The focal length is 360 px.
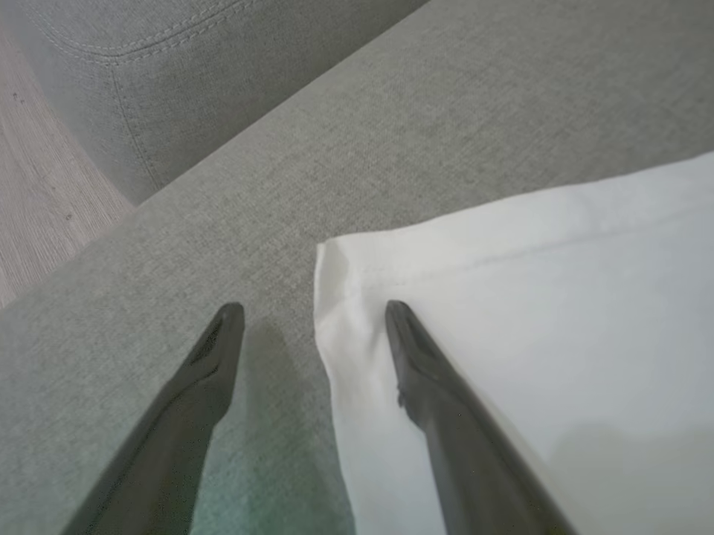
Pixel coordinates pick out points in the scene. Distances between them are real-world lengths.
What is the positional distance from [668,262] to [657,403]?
0.122 ft

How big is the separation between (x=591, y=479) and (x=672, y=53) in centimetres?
15.0

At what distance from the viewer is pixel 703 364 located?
0.091 metres

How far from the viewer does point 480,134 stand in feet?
0.430

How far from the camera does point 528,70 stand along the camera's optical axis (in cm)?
14.2

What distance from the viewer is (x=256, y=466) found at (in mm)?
90

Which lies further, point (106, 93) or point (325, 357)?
point (106, 93)

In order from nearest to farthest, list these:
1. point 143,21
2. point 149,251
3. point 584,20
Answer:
point 149,251
point 584,20
point 143,21

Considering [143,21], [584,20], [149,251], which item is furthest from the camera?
[143,21]

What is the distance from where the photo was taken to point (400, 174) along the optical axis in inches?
5.02

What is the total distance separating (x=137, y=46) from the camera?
0.698ft

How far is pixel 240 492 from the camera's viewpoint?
0.087 meters

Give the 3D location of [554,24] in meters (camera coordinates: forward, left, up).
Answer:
(0.154, -0.078, 0.096)

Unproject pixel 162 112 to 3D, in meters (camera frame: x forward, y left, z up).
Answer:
(0.232, 0.130, 0.105)

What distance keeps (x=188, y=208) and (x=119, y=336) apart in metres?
0.053

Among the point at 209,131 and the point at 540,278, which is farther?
the point at 209,131

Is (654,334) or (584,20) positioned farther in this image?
(584,20)

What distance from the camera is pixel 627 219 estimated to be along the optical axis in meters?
0.110

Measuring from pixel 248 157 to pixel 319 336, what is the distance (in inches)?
3.18

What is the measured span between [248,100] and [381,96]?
0.485 ft

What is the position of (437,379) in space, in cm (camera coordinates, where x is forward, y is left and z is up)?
(7.7, -1.7, -2.3)

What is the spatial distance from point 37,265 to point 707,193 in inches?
28.66

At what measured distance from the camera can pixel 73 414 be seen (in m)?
0.101
